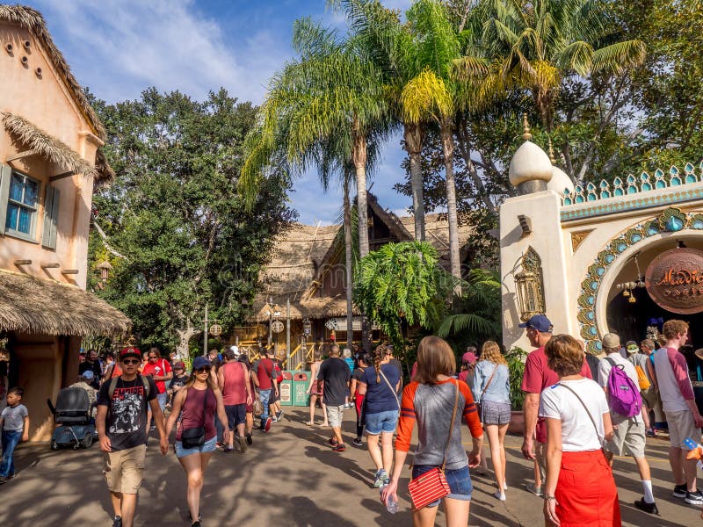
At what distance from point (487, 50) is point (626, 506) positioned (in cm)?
1441

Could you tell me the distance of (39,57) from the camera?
10.3 metres

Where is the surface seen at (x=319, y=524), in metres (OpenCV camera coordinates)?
(-0.32, 2.57, 4.94)

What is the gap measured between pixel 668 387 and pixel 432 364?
3404mm

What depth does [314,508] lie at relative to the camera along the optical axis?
5.46 meters

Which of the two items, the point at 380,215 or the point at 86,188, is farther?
the point at 380,215

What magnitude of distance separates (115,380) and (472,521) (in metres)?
3.69

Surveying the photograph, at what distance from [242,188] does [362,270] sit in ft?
18.0

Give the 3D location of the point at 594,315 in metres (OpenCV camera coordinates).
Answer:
(4.59, 0.99, 9.48)

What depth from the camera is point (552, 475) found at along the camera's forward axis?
2910 millimetres

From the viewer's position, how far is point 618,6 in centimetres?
1623

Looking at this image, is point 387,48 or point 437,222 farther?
point 437,222

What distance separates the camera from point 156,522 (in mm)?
5176

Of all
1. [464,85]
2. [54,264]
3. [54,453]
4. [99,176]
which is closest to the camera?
[54,453]

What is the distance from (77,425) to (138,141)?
17.1 m

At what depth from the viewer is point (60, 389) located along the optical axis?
33.0 feet

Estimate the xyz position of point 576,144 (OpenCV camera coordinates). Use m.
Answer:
(7.05, -3.74, 15.75)

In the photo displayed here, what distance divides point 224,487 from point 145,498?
92 centimetres

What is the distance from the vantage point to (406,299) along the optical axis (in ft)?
43.7

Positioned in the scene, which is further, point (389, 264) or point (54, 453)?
point (389, 264)

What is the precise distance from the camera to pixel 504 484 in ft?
18.5

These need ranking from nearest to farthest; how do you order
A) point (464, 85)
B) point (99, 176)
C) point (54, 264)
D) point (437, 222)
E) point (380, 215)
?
point (54, 264), point (99, 176), point (464, 85), point (380, 215), point (437, 222)

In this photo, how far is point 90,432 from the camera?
9203mm
